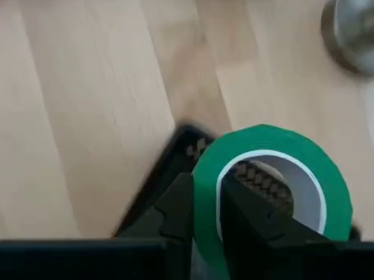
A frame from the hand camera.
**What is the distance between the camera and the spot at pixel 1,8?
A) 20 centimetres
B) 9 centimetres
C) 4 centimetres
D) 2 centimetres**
A)

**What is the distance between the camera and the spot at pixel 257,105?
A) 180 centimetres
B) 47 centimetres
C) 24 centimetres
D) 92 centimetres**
C)

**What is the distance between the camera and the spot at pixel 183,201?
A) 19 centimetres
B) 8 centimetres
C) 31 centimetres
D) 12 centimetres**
B)

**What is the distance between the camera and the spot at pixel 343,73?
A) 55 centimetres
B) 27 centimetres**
B)

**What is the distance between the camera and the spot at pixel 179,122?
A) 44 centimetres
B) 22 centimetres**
B)

